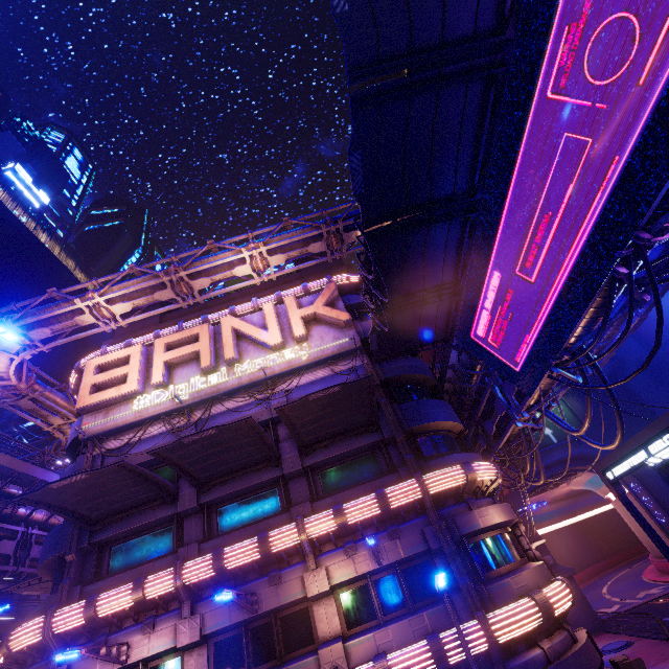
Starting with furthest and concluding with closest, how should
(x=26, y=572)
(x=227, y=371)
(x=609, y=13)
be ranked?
(x=26, y=572) → (x=227, y=371) → (x=609, y=13)

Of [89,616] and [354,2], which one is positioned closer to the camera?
[354,2]

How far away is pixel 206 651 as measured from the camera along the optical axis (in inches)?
488

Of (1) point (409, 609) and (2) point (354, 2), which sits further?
(1) point (409, 609)

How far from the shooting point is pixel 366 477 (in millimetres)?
15656

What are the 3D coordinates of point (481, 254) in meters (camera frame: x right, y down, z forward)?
(5.58, -3.04, 12.71)

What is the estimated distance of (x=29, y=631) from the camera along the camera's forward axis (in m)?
12.6

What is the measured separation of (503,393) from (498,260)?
9162mm

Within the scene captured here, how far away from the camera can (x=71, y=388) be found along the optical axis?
2247 centimetres

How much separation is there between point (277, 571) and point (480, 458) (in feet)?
34.4

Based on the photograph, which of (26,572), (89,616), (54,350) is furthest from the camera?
(54,350)

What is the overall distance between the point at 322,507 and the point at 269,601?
12.3 feet

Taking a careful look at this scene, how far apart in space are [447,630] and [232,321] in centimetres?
1696

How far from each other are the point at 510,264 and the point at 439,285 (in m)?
3.56

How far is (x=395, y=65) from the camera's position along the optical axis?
8.34 meters

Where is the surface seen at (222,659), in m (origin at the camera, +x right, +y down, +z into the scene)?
(-4.17, 12.05, 12.42)

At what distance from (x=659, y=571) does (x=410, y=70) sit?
87.3 metres

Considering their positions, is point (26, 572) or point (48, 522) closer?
point (26, 572)

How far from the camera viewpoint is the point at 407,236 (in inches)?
498

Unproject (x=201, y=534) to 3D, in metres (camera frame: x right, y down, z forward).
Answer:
(-5.94, 8.92, 14.91)

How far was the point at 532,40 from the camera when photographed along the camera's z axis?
787 centimetres

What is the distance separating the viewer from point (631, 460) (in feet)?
30.6

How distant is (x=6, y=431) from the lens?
175 ft
